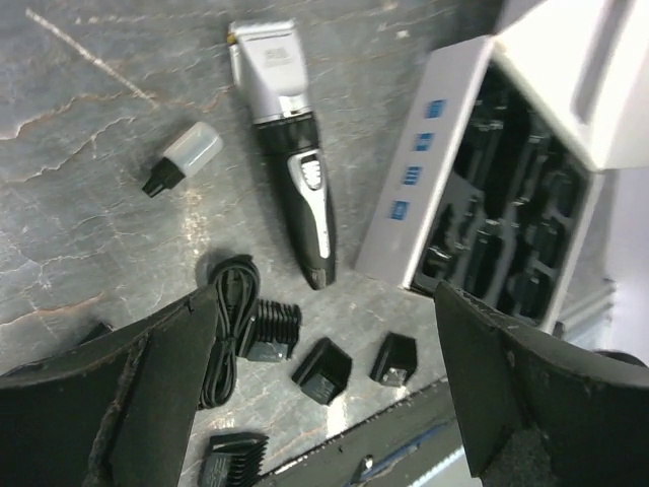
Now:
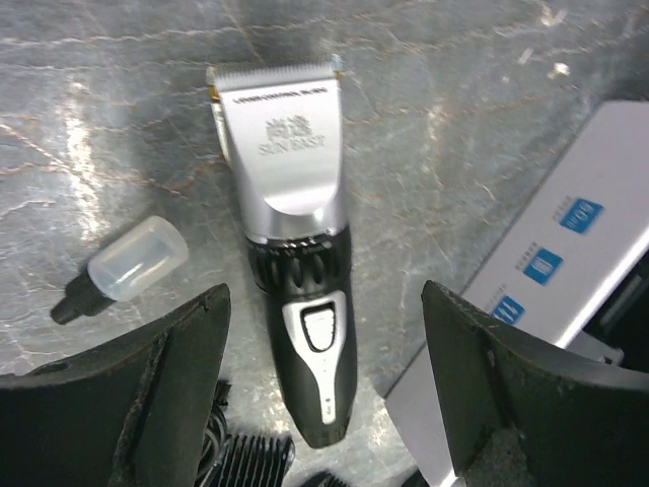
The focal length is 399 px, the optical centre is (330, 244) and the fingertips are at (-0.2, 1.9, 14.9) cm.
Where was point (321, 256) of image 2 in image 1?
[307, 122]
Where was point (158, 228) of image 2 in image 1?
[204, 128]
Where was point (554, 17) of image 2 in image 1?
[392, 5]
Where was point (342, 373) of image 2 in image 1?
[329, 216]
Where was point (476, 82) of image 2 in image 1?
[360, 42]
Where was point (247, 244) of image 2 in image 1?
[259, 129]
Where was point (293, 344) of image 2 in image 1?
[296, 186]
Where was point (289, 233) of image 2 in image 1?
[287, 110]
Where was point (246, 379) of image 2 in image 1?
[261, 253]
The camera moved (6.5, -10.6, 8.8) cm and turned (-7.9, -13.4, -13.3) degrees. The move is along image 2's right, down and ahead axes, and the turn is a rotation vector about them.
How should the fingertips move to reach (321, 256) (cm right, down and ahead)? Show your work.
Match in image 1: (307, 122)
Lens distortion: small
Corrected for the turn = (307, 122) rotated by (7.9, 13.4, 13.3) degrees = (440, 64)
Parallax in y = 64 - 256 = -192 px
Pixels from centre = 64 - 244 = -180 px
Depth = (focal length * move down - pixels from centre * move ahead) / parallax = (399 * (-10.6) - (-180) * 8.8) / (-192) = (-4229.4 - (-1584)) / (-192) = -2645.4 / (-192) = 13.8 cm
Right of the camera = (x - centre x) * depth / focal length = (321 - 330) * 13.8 / 399 = -0.3 cm
Down from the camera = (y - centre y) * depth / focal length = (256 - 244) * 13.8 / 399 = 0.4 cm
From the fingertips = (right, down, depth) - fingertips = (-0.3, 0.4, 13.8) - (-0.2, 1.9, 14.9) = (-0.1, -1.5, -1.1) cm
Between the fingers? maybe
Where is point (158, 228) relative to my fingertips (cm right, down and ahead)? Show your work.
Match in image 1: (204, 128)
Lens distortion: small
Corrected for the turn = (204, 128) rotated by (7.9, 13.4, 13.3) degrees = (333, 55)
Parallax in x = 333 - 158 = 175 px
Pixels from centre = 333 - 330 = 3 px
Depth = (focal length * move right - pixels from centre * move ahead) / parallax = (399 * 6.5 - 3 * 8.8) / 175 = (2593.5 - 26.4) / 175 = 2567.1 / 175 = 14.7 cm
Right of the camera = (x - centre x) * depth / focal length = (158 - 330) * 14.7 / 399 = -6.3 cm
Down from the camera = (y - centre y) * depth / focal length = (228 - 244) * 14.7 / 399 = -0.6 cm
From the fingertips = (right, down, depth) - fingertips = (-6.3, -0.6, 14.7) - (-0.2, 1.9, 14.9) = (-6.1, -2.5, -0.2) cm
Between the fingers? no
